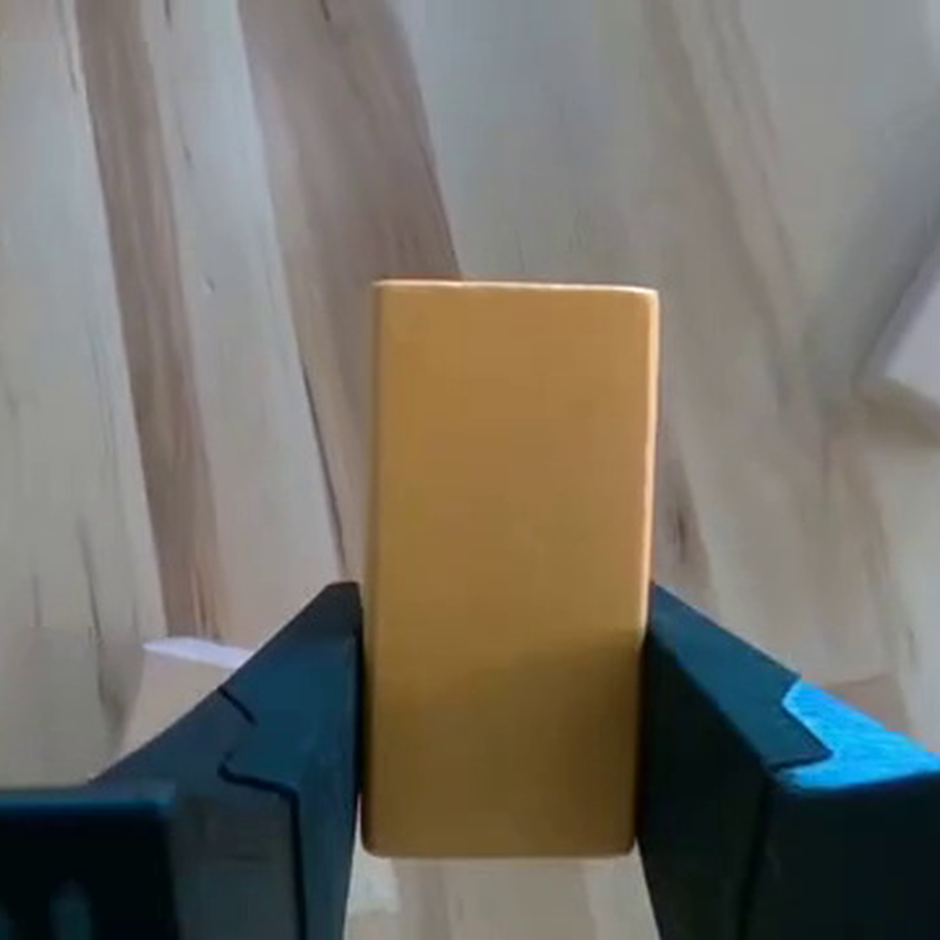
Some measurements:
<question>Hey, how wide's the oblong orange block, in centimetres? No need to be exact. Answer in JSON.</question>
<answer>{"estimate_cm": 3}</answer>
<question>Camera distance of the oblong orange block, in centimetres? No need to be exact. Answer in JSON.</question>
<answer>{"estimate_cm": 9}</answer>
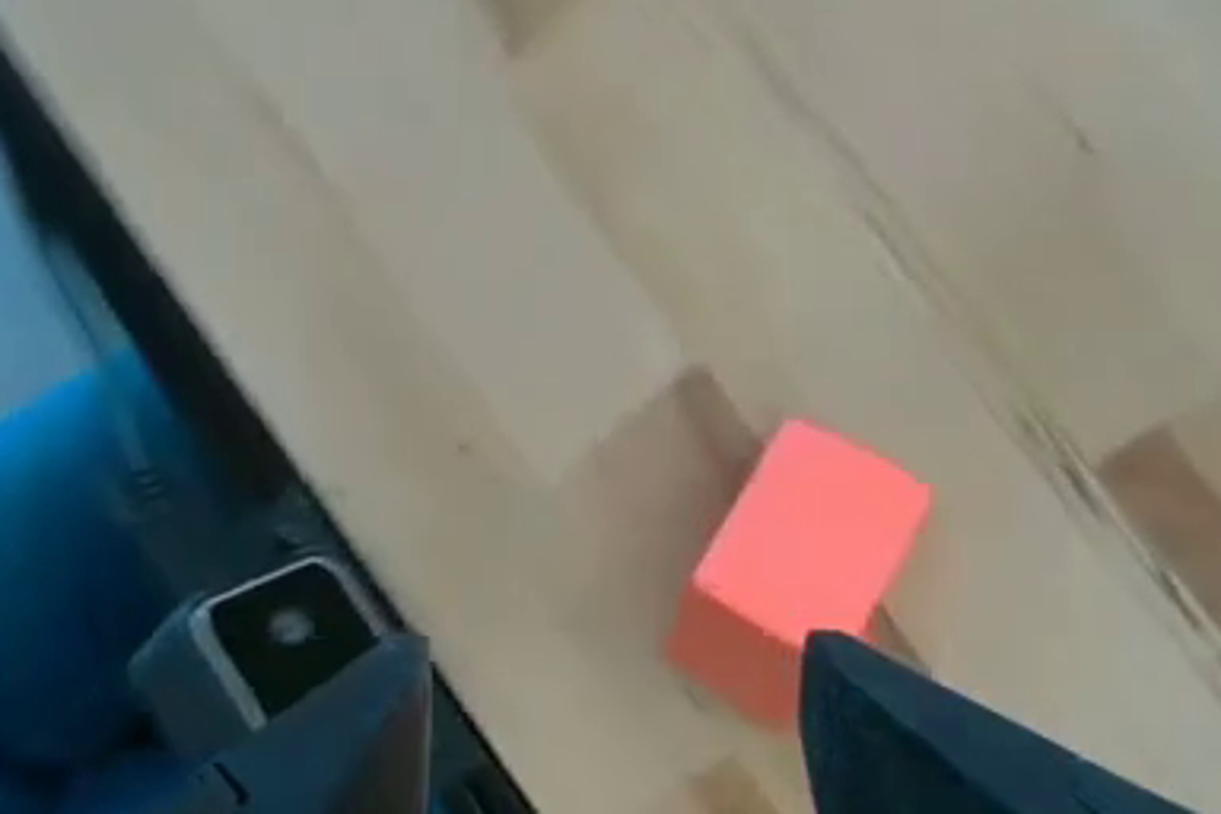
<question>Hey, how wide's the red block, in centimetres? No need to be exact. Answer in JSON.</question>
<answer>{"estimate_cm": 3}</answer>
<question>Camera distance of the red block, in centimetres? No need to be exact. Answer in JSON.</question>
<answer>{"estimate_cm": 18}</answer>
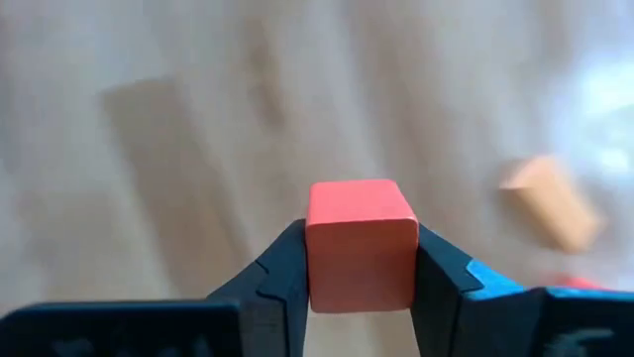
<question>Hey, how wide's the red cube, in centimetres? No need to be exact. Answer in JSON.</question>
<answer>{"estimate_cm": 3}</answer>
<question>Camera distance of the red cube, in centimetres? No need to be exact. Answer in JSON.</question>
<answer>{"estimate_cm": 8}</answer>
